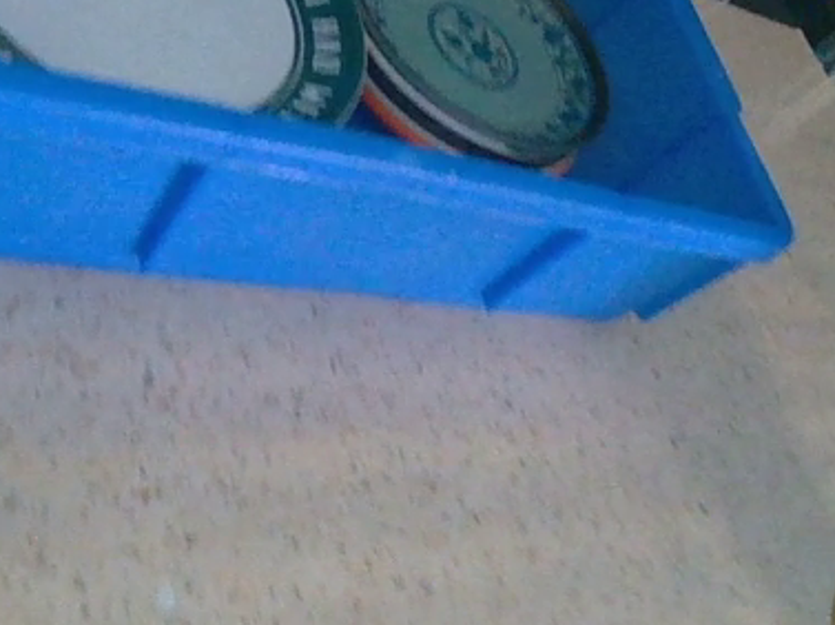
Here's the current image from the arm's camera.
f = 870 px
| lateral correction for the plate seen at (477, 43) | right |
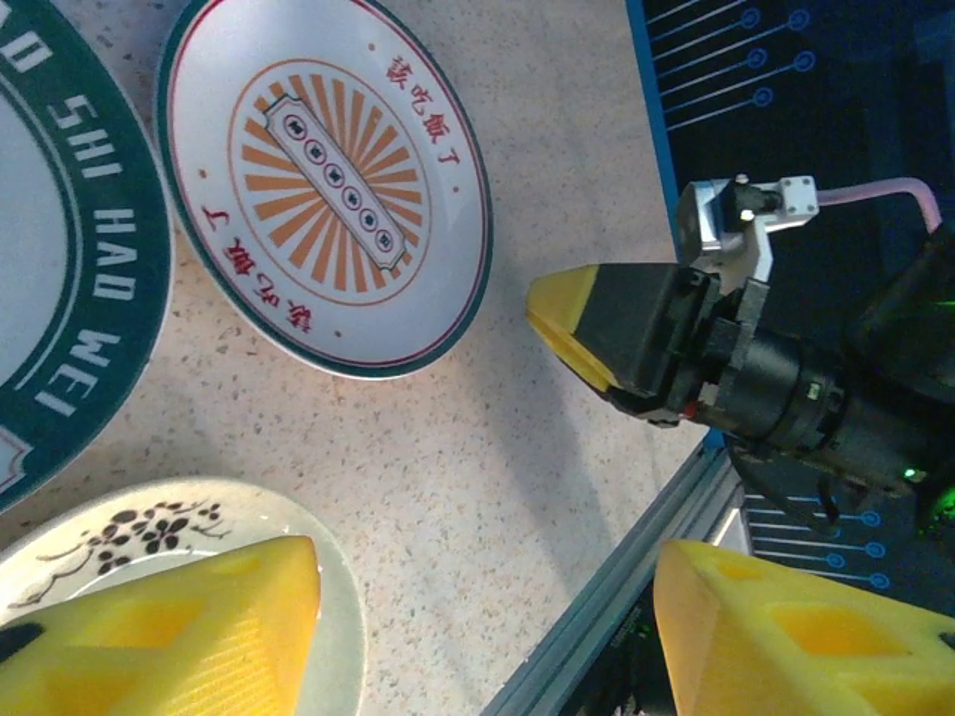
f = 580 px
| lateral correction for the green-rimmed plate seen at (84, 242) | left |
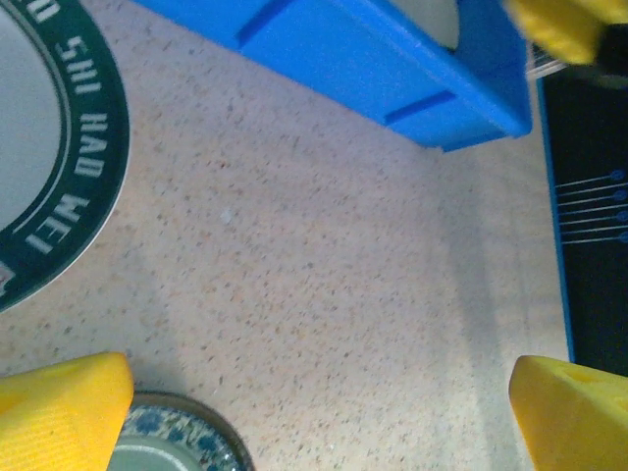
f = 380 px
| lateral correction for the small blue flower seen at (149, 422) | left |
